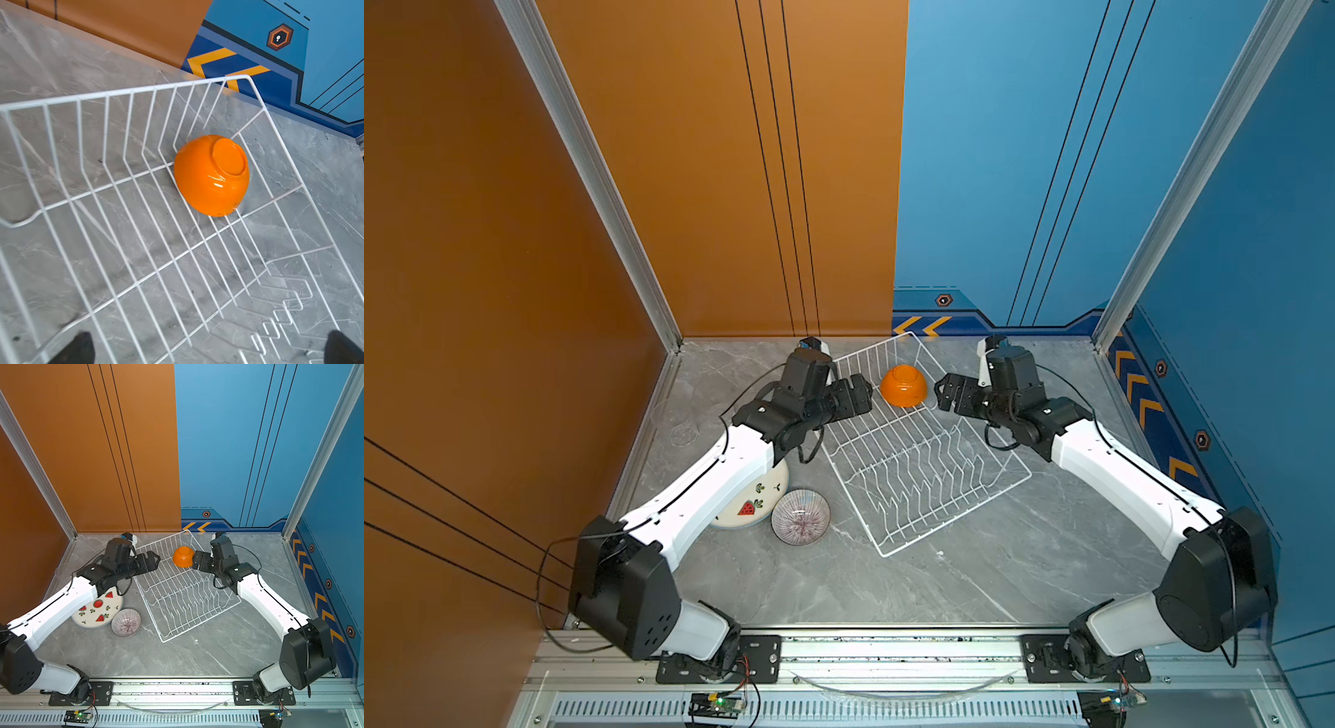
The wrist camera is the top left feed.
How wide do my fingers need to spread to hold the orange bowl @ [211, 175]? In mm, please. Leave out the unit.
105
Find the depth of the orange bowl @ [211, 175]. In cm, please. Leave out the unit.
31.5
